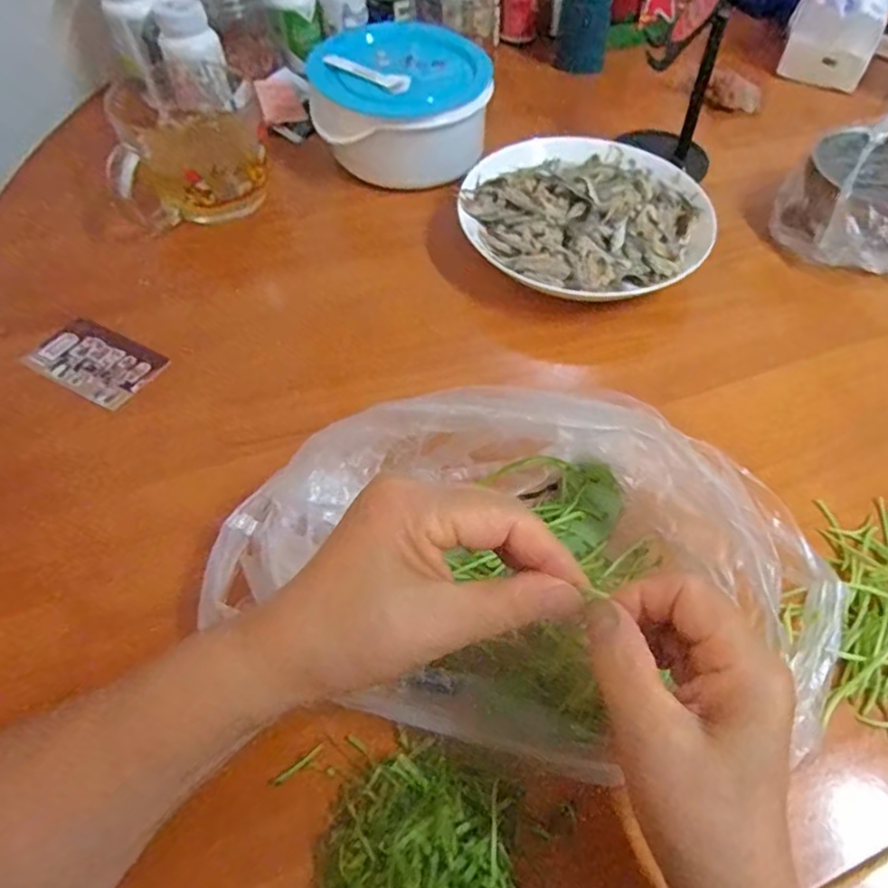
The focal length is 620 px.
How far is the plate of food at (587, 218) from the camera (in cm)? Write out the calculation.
Opposite edges: (457, 204), (718, 229)
True span: about 22.0 cm
Span in pixels = sqrt((718 - 457)^2 + (229 - 204)^2) = 262 px
Distance from the camera = focal length * true span / span in pixels = 620 * 22.0 / 262 = 52.1 cm
